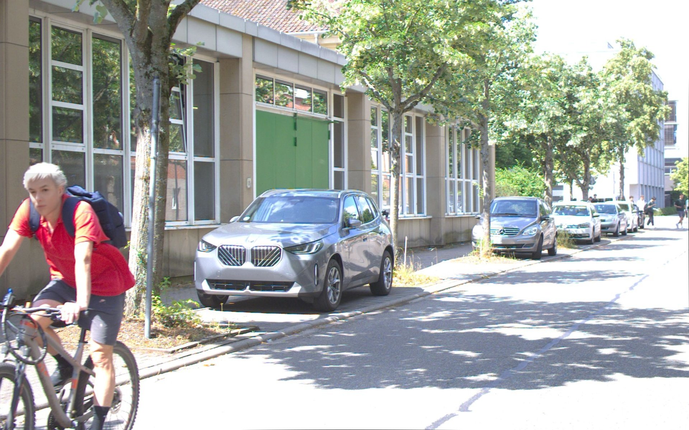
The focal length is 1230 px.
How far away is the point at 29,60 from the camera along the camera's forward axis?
16048 mm

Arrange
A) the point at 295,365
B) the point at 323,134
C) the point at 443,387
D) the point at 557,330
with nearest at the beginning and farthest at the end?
the point at 443,387 → the point at 295,365 → the point at 557,330 → the point at 323,134

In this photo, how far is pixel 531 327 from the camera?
1464 cm

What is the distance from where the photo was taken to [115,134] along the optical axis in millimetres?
19270

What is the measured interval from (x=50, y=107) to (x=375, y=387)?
361 inches

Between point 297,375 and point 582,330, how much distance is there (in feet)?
15.1

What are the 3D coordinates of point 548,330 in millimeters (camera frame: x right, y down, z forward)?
(2386, 1379, 14218)

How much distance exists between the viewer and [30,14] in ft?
52.7

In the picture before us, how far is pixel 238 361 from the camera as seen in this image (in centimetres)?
1202

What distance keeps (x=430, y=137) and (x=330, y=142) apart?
941 cm

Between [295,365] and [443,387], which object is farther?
[295,365]

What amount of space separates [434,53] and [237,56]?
3818 millimetres

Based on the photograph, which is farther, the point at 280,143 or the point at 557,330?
the point at 280,143

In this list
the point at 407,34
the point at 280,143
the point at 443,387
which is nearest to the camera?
the point at 443,387

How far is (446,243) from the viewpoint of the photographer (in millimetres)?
37510

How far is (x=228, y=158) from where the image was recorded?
75.8 feet

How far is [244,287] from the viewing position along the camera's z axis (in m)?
16.1

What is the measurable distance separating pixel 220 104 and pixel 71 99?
226 inches

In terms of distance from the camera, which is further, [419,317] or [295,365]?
[419,317]

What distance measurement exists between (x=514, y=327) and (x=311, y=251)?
293cm

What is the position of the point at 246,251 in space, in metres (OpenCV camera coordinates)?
(-1.26, 0.53, 16.11)

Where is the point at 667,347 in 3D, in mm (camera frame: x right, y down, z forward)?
(3338, 1399, 12611)

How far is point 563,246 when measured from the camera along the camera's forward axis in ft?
111
